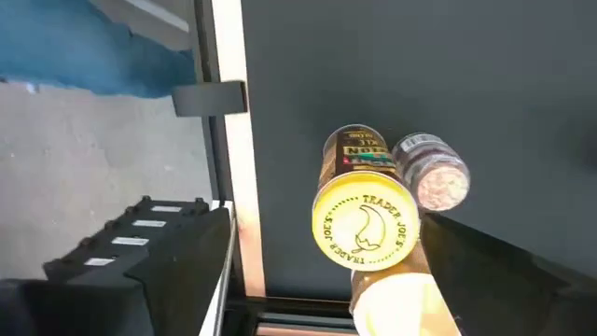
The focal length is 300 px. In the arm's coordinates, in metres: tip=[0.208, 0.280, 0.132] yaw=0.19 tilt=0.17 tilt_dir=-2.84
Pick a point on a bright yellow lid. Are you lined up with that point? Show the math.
Bright yellow lid: pixel (366, 211)
Going straight down, the gripper lands at: (335, 177)
Offset right in the picture ≈ 0.015 m
Offset up in the picture ≈ -0.012 m
Picture right, in the arm's axes = (cos(yaw), sin(yaw)) = (cos(0.19), sin(0.19)) = (0.982, 0.189)
Picture up, in the arm's axes = (-sin(yaw), cos(yaw)) = (-0.189, 0.982)
Move = offset right × picture right + offset up × picture up = 0.015 × (0.982, 0.189) + (-0.012) × (-0.189, 0.982) = (0.017, -0.009) m
New position = tip + move = (0.208, 0.280) + (0.017, -0.009) = (0.225, 0.271) m
Distance to move = √(0.017² + (-0.009)²) = 0.019 m
Lined up (within 0.02 m)? 0.019 < 0.02, so yes
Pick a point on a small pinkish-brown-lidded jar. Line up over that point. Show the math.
Small pinkish-brown-lidded jar: pixel (432, 169)
Going straight down, the gripper lands at: (335, 177)
Offset right in the picture ≈ 0.055 m
Offset up in the picture ≈ -0.010 m (as if seen from straight overhead; perspective puts the point's pixel above the landing spot)
Picture right, in the arm's axes = (cos(yaw), sin(yaw)) = (cos(0.19), sin(0.19)) = (0.982, 0.189)
Picture up, in the arm's axes = (-sin(yaw), cos(yaw)) = (-0.189, 0.982)
Move = offset right × picture right + offset up × picture up = 0.055 × (0.982, 0.189) + (-0.010) × (-0.189, 0.982) = (0.056, 0.001) m
New position = tip + move = (0.208, 0.280) + (0.056, 0.001) = (0.264, 0.281) m
Distance to move = √(0.056² + 0.001²) = 0.056 m
Lined up to begin with (within 0.02 m)? 0.056 ≥ 0.02, so no
